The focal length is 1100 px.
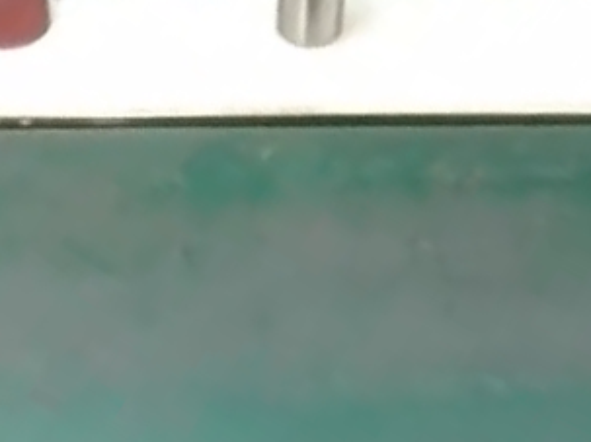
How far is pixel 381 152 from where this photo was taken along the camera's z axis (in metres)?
1.172

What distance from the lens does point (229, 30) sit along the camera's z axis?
1.250 meters

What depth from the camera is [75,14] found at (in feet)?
4.097

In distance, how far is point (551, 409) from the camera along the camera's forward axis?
905 millimetres

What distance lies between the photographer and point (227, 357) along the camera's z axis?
3.038 feet

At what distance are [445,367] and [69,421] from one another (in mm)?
316

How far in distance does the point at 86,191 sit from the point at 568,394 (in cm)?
49.1

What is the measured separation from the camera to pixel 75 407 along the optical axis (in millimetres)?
872

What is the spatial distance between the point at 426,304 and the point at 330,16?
396 mm

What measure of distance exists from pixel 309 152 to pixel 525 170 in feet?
0.752

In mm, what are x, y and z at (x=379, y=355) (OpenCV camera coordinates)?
(71, 114, 938)

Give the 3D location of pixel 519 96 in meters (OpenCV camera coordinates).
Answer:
(0.248, -0.138, 1.247)

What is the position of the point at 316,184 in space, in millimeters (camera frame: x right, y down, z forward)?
(21, -37, 1117)

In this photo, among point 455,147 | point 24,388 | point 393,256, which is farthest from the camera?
point 455,147

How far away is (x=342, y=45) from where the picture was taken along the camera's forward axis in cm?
125.5

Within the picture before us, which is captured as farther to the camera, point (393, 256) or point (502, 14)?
point (502, 14)

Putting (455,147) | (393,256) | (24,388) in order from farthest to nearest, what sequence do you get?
1. (455,147)
2. (393,256)
3. (24,388)

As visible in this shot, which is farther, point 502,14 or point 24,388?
point 502,14

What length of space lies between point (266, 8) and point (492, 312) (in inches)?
18.93

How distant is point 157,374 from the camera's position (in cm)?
90.4

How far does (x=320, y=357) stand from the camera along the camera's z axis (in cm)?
93.2

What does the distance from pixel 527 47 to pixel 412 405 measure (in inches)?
21.12

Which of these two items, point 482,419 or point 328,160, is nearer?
point 482,419
